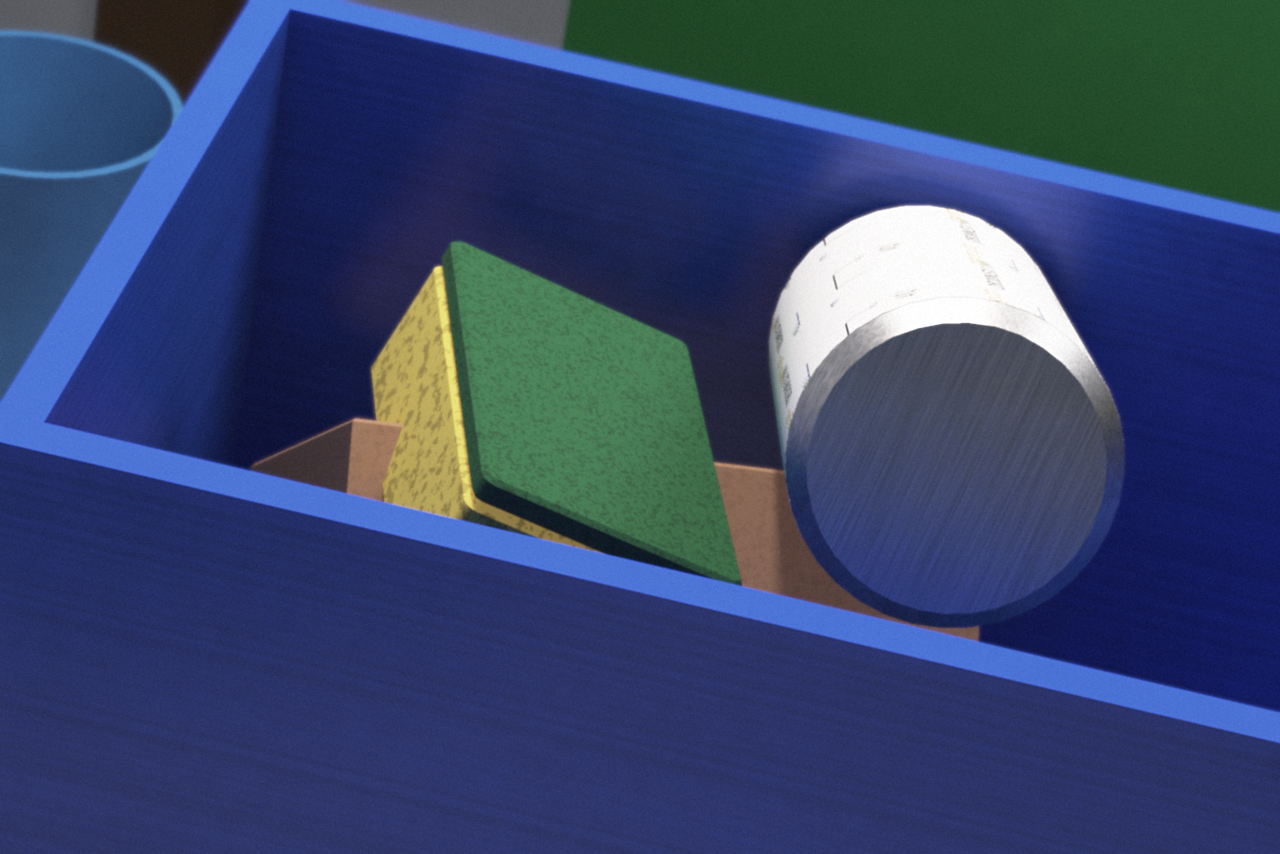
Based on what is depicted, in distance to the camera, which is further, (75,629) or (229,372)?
(229,372)

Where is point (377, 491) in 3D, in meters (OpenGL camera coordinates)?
(-0.055, -0.013, -0.774)

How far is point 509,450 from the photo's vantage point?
735 mm

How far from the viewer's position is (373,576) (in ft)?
2.21

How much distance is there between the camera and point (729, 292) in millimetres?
851

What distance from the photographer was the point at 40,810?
0.72m

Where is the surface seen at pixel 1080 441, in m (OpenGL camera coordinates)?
(0.085, -0.003, -0.714)

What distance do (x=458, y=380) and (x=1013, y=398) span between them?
118 millimetres

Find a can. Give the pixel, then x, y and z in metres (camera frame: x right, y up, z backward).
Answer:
(940, 420), at (0.058, 0.001, -0.713)

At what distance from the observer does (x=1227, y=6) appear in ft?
4.21

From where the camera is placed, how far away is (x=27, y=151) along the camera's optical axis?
109.1 cm

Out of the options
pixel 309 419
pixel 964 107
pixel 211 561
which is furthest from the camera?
pixel 964 107

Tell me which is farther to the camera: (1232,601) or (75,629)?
(1232,601)

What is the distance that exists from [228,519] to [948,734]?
0.447 feet

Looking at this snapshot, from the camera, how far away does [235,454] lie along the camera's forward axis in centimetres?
89.8

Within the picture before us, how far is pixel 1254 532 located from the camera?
860mm

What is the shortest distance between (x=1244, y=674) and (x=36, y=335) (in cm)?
36.6

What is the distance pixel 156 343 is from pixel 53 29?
2262 mm
